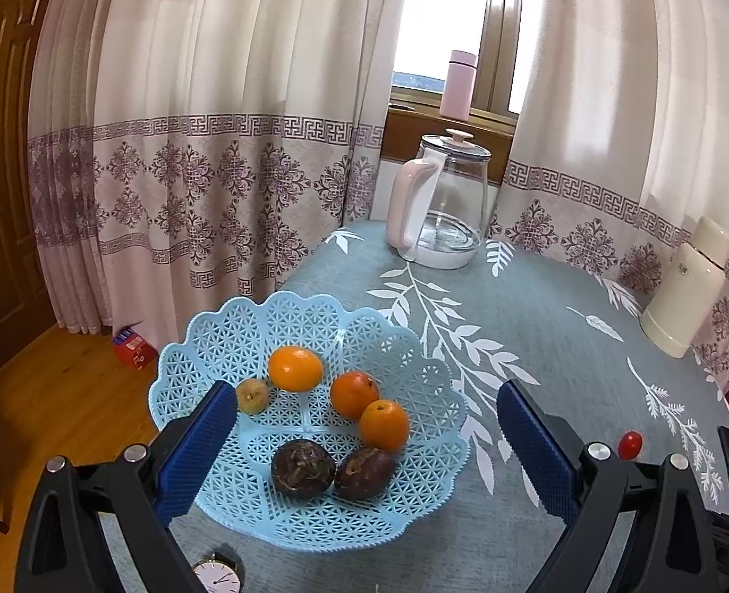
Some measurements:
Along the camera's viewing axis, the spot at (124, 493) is five centimetres out.
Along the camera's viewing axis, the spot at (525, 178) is fifty-four centimetres out.
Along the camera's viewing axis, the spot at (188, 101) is fifty-seven centimetres out.
